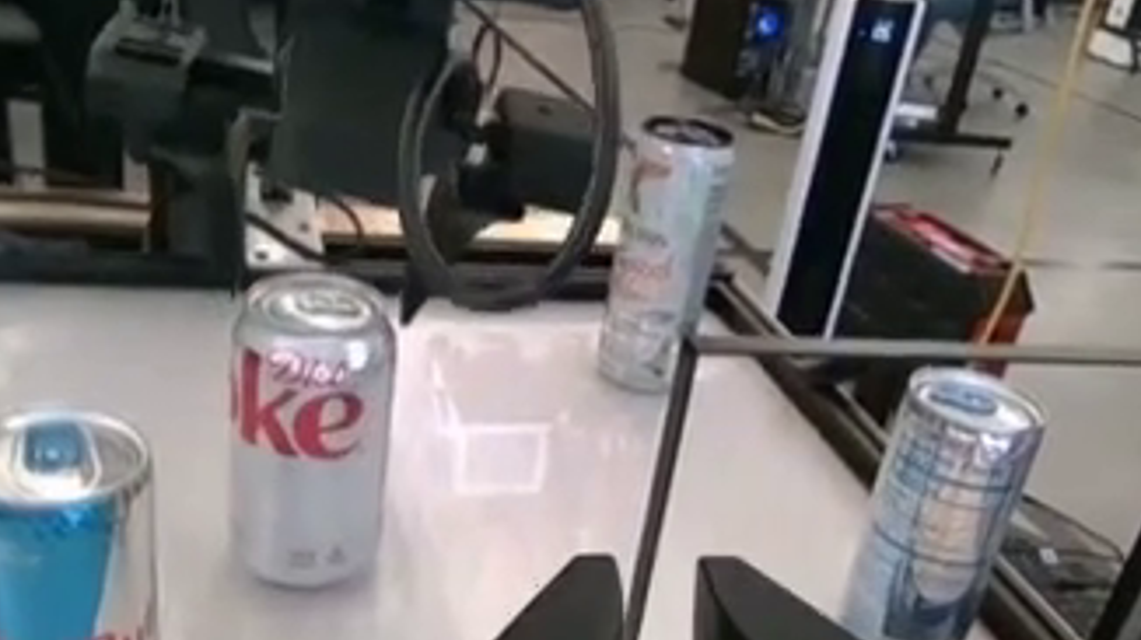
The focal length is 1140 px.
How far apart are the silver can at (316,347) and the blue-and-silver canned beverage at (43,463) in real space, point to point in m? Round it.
Around 0.14 metres.

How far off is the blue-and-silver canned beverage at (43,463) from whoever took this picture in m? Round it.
Around 0.31 metres.

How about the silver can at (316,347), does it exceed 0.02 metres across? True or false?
True.

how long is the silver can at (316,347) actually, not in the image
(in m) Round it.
Around 0.14 metres.

